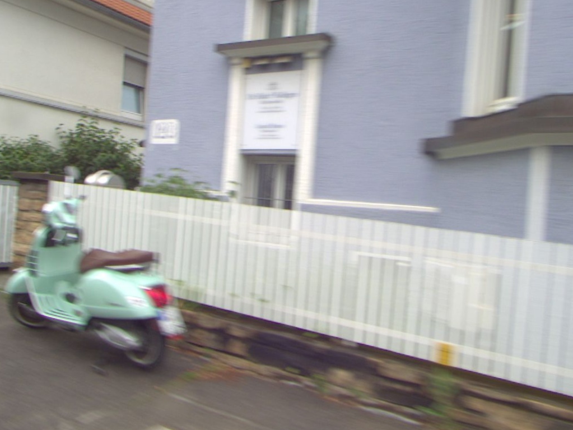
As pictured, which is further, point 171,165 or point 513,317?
point 171,165

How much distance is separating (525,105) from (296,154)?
9.02ft

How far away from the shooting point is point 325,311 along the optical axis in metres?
4.63

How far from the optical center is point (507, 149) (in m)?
4.62

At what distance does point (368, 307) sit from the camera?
4098mm

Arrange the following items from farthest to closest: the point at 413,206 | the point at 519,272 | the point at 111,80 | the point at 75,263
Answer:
the point at 111,80 > the point at 413,206 > the point at 75,263 > the point at 519,272

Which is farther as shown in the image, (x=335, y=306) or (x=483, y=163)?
(x=483, y=163)

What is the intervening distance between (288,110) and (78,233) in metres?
2.91

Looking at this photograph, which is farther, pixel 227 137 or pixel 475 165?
pixel 227 137

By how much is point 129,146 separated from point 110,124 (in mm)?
2115

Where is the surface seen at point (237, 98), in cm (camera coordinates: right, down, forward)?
(-61, -140, 698)

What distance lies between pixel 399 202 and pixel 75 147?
946 cm

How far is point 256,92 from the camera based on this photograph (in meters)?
6.88

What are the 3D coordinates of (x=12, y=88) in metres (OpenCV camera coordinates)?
(-6.13, -2.71, 12.38)

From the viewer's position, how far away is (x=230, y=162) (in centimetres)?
704

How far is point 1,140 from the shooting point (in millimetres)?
11948

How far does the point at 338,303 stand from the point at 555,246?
158 cm

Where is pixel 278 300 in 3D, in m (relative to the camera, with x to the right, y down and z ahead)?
(-0.07, 0.69, 4.60)

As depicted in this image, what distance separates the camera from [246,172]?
713 cm

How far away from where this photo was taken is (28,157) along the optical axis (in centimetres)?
1142

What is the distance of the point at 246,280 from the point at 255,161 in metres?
2.76

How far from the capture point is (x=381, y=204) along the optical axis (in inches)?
235

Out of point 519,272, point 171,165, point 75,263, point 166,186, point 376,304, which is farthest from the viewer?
point 171,165
